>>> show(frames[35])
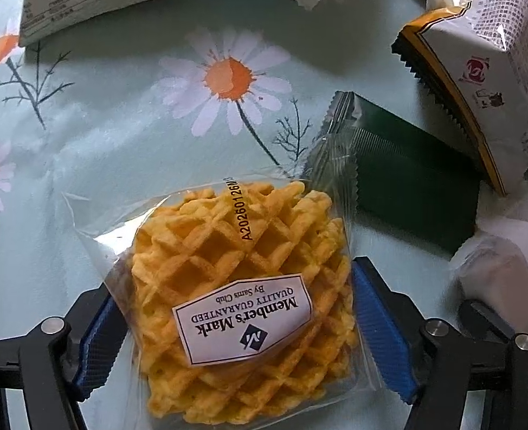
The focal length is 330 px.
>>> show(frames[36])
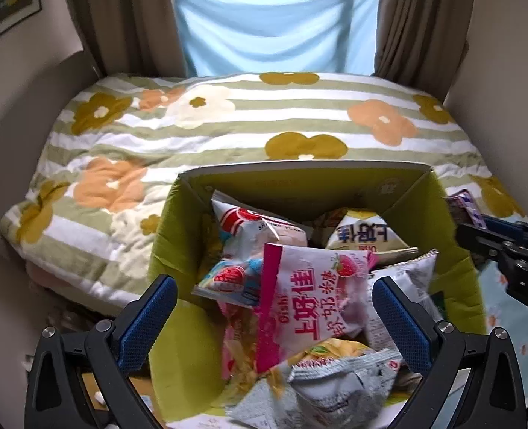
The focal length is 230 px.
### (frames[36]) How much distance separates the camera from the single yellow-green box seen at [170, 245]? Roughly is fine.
21 cm

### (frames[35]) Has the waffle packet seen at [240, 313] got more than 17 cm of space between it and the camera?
no

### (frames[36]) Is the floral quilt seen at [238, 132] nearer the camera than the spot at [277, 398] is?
no

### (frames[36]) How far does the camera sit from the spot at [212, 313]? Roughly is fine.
26 cm

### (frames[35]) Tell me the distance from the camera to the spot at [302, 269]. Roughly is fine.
9 cm

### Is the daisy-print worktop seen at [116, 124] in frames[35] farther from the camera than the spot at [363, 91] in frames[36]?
no

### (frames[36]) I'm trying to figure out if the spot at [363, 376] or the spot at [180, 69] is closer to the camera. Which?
the spot at [363, 376]

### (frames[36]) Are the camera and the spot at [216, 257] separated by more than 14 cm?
yes

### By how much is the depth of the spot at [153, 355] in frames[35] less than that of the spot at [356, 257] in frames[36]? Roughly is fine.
10 cm

